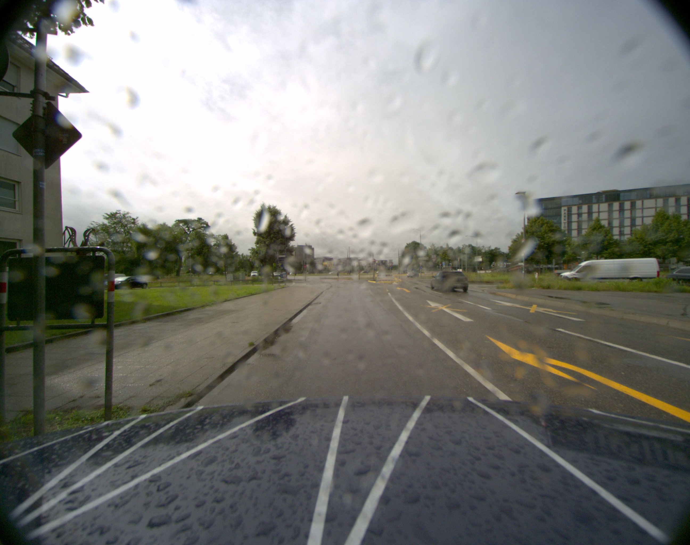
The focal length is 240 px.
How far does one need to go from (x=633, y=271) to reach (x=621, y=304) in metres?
21.9

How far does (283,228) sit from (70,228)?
23.6 m

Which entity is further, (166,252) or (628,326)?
(166,252)

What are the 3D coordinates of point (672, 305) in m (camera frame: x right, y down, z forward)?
(13.18, 1.21, 9.80)

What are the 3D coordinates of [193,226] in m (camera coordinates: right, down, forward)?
(-32.40, -10.29, 51.19)

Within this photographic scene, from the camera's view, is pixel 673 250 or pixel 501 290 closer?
pixel 501 290

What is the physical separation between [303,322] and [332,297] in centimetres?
771

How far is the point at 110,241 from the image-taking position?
4312 centimetres

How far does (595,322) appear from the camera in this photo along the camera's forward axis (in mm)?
7859

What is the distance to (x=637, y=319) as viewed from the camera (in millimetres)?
7009

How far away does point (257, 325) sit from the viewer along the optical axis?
749 centimetres

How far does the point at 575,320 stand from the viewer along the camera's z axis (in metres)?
7.63

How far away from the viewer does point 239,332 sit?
6600 millimetres

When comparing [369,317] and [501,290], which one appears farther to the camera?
[501,290]

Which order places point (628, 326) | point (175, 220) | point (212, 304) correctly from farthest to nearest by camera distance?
point (175, 220), point (212, 304), point (628, 326)

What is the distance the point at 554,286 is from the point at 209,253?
50071mm

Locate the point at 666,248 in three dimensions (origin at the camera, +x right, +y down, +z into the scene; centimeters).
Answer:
(5978, -501, 4528)

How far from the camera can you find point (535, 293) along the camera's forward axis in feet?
49.6

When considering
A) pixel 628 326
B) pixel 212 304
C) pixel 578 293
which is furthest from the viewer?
pixel 578 293

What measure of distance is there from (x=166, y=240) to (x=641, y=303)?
5575 cm

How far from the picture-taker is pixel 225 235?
193ft

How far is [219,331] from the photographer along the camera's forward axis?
6.81m

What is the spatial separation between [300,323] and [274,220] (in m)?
30.8
